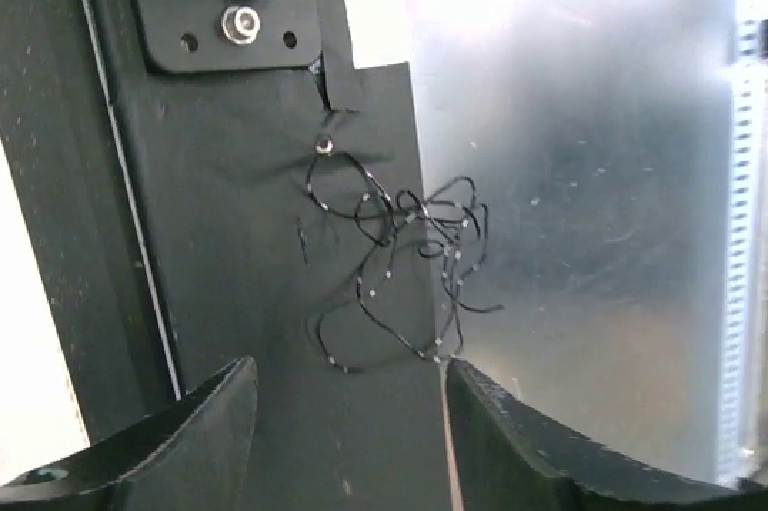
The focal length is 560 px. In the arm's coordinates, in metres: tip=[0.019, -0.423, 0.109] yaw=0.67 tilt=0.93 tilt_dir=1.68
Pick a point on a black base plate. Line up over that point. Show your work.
Black base plate: pixel (254, 300)
Where the gripper would land: (221, 325)
Error right in the picture ≈ 0.015 m
Error up in the picture ≈ 0.009 m
Picture right, in the arm's axes = (cos(yaw), sin(yaw)) = (cos(0.67), sin(0.67)) = (0.784, 0.621)
Picture up, in the arm's axes = (-sin(yaw), cos(yaw)) = (-0.621, 0.784)
Move = error right · picture right + error up · picture up = 0.015 · (0.784, 0.621) + 0.009 · (-0.621, 0.784) = (0.006, 0.016) m
Target = tip + move = (0.019, -0.423) + (0.006, 0.016) = (0.025, -0.407) m
Length of the move = √(0.006² + 0.016²) = 0.017 m
Lined up before the move (within 0.02 m)? 0.017 < 0.02, so yes
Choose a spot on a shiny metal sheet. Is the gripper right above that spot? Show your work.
Shiny metal sheet: pixel (581, 213)
Where the gripper would land: (221, 325)
Error right in the picture ≈ 0.226 m
Error up in the picture ≈ 0.047 m
Picture right, in the arm's axes = (cos(yaw), sin(yaw)) = (cos(0.67), sin(0.67)) = (0.784, 0.621)
Picture up, in the arm's axes = (-sin(yaw), cos(yaw)) = (-0.621, 0.784)
Move = error right · picture right + error up · picture up = 0.226 · (0.784, 0.621) + 0.047 · (-0.621, 0.784) = (0.148, 0.177) m
Target = tip + move = (0.019, -0.423) + (0.148, 0.177) = (0.167, -0.246) m
Length of the move = √(0.148² + 0.177²) = 0.231 m
Lined up (within 0.02 m)? 0.231 ≥ 0.02, so no
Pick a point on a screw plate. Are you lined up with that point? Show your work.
Screw plate: pixel (217, 50)
Where the gripper would land: (221, 325)
Error right in the picture ≈ -0.002 m
Error up in the picture ≈ 0.101 m
Picture right, in the arm's axes = (cos(yaw), sin(yaw)) = (cos(0.67), sin(0.67)) = (0.784, 0.621)
Picture up, in the arm's axes = (-sin(yaw), cos(yaw)) = (-0.621, 0.784)
Move = error right · picture right + error up · picture up = -0.002 · (0.784, 0.621) + 0.101 · (-0.621, 0.784) = (-0.064, 0.078) m
Target = tip + move = (0.019, -0.423) + (-0.064, 0.078) = (-0.045, -0.345) m
Length of the move = √((-0.064)² + 0.078²) = 0.101 m
Lined up (within 0.02 m)? 0.101 ≥ 0.02, so no
